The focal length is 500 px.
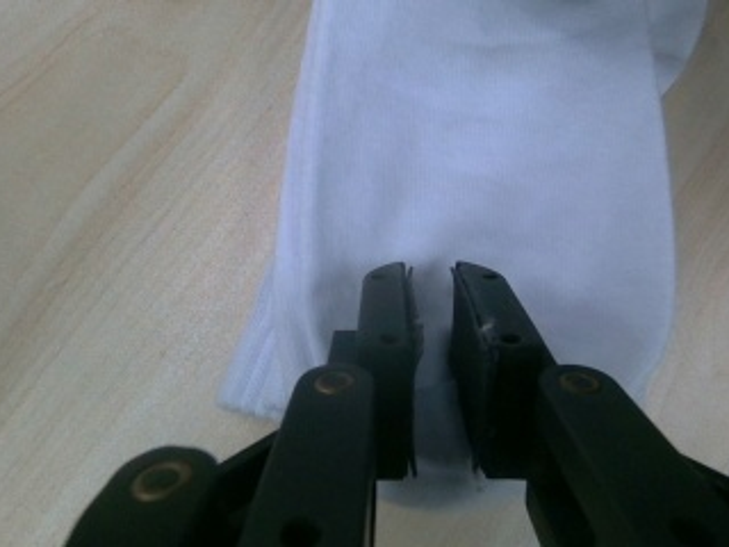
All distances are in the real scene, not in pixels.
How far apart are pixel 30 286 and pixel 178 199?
0.133 ft

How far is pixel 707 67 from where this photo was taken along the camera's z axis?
0.450 ft

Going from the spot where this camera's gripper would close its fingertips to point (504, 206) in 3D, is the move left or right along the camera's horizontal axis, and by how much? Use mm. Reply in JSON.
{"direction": "right", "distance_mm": 19}

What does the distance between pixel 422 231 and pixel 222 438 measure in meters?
0.069

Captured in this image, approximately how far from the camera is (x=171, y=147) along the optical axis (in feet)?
0.416

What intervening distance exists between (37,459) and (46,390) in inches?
0.62

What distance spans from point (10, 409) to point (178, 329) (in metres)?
0.043

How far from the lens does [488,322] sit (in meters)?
0.074

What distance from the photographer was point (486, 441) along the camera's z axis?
0.071 m

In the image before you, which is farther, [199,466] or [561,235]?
[561,235]

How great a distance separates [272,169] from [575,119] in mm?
77

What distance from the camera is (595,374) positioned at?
2.47 inches

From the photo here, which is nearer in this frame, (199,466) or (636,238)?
(199,466)

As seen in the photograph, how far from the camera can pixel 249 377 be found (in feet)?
0.402

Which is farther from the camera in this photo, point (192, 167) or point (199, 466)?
point (192, 167)

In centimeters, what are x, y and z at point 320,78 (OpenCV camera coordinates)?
(-1.0, -4.5, 11.4)

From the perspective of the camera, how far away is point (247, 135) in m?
0.128

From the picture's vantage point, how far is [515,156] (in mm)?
117

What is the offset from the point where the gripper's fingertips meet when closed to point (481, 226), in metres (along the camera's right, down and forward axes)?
(0.013, -0.018, 0.001)

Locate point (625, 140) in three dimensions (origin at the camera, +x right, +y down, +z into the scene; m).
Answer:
(0.066, -0.034, 0.121)

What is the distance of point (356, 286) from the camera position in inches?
4.34

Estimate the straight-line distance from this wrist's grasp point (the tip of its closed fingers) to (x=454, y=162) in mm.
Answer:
34

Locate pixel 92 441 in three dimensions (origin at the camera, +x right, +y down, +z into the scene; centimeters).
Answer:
(-6.5, 4.0, 11.9)

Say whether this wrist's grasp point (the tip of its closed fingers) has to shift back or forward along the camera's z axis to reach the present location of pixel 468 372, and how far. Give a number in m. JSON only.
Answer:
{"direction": "back", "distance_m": 0.035}
